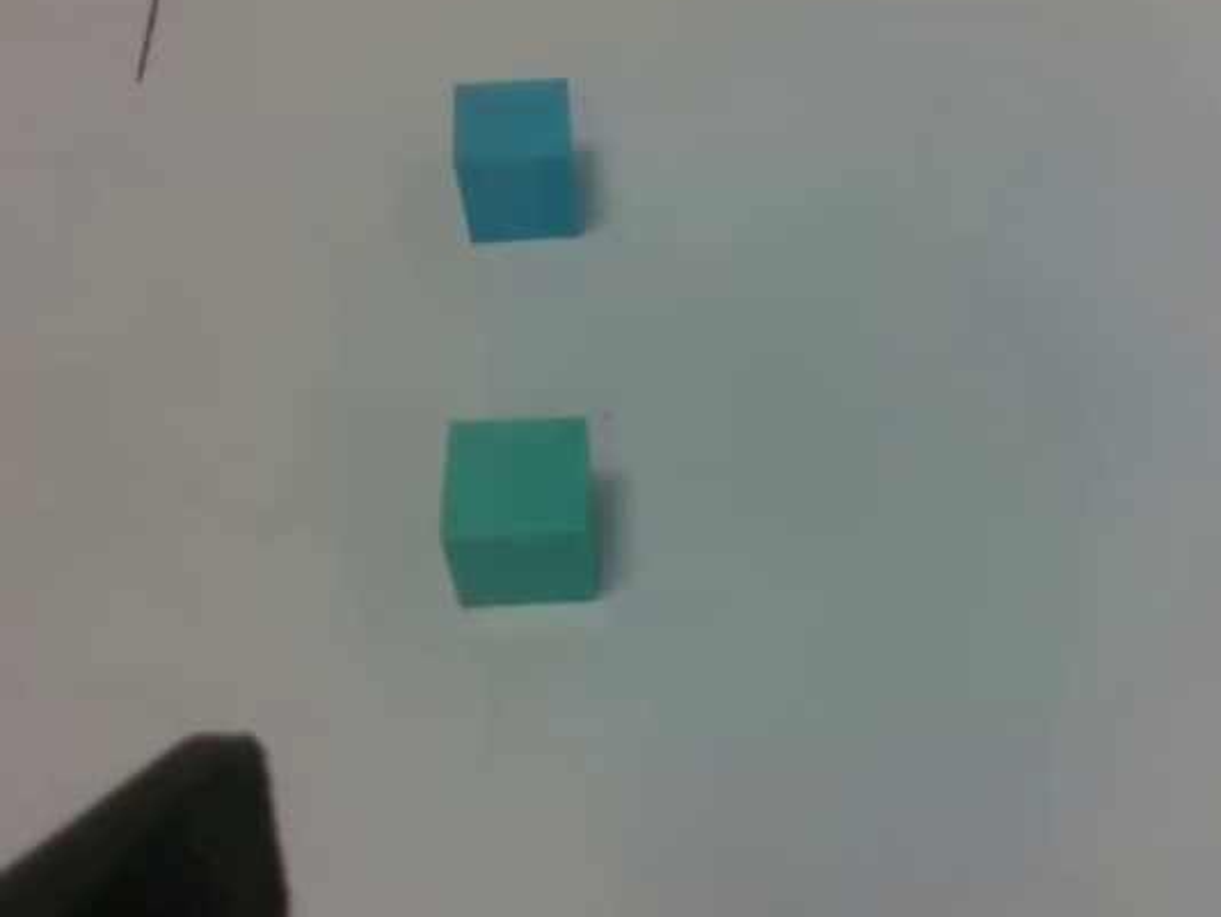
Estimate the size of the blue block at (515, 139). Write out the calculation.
True size ≈ 5.4 cm
Endpoints: (511, 83), (522, 238)
Size in pixels = sqrt((522 - 511)^2 + (238 - 83)^2) = 155 px
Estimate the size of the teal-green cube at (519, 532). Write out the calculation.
True size ≈ 5.3 cm
Endpoints: (513, 421), (523, 601)
Size in pixels = sqrt((523 - 513)^2 + (601 - 421)^2) = 180 px
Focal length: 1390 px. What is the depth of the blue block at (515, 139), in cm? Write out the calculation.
Distance from the camera = focal length * true size / size in pixels = 1390 * 5.4 / 155 = 48.4 cm
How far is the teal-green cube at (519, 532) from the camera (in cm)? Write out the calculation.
Distance from the camera = focal length * true size / size in pixels = 1390 * 5.3 / 180 = 40.9 cm
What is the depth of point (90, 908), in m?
0.09
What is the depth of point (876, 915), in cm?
35.8
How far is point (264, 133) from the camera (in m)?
0.54
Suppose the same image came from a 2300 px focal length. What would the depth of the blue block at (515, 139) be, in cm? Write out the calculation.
Distance from the camera = focal length * true size / size in pixels = 2300 * 5.4 / 155 = 80.1 cm
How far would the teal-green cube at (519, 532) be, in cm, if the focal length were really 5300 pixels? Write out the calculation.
Distance from the camera = focal length * true size / size in pixels = 5300 * 5.3 / 180 = 156.1 cm
